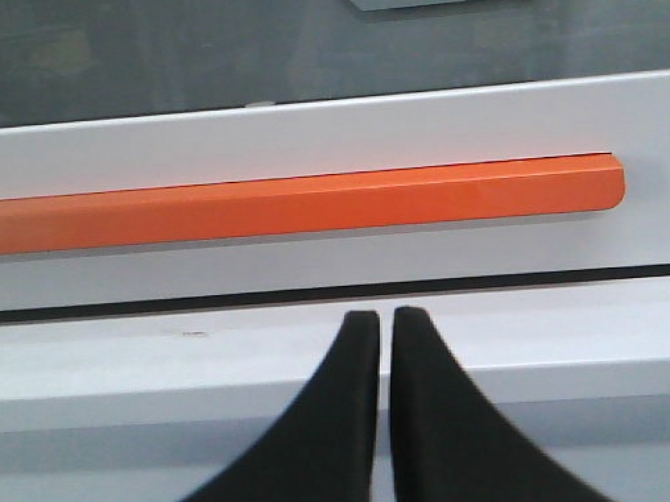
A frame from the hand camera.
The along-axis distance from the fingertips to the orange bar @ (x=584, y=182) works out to 7.6 inches.
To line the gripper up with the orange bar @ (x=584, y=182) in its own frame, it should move 3.9 inches to the right and 1.4 inches down.
